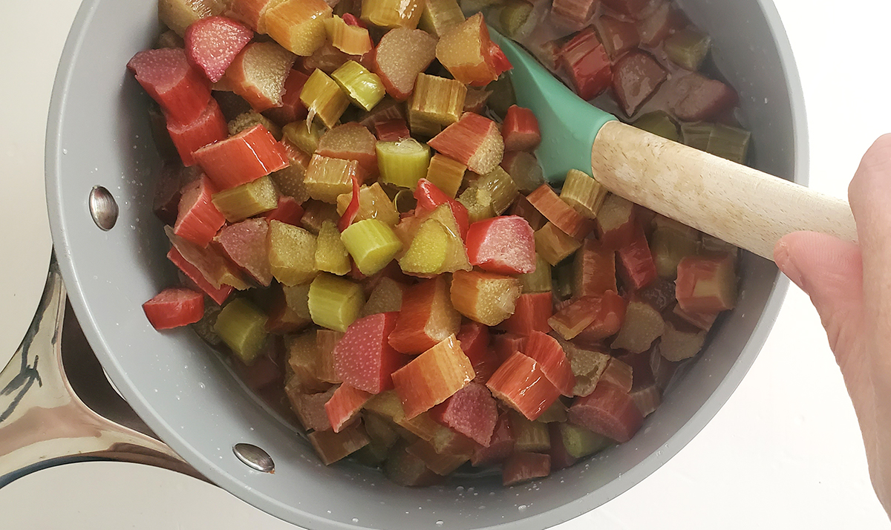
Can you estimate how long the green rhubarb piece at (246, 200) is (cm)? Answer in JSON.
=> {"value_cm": 2.2}
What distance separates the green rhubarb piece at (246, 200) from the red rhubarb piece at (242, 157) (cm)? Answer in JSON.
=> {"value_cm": 1.5}
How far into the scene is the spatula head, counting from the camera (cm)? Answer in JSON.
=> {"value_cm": 30.9}
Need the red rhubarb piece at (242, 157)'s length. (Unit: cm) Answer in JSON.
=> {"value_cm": 2.9}
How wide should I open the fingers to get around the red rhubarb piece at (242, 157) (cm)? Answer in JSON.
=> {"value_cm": 1.7}
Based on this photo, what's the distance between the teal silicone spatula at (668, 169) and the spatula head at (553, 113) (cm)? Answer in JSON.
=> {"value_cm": 5.4}
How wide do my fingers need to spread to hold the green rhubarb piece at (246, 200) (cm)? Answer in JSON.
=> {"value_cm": 1.2}
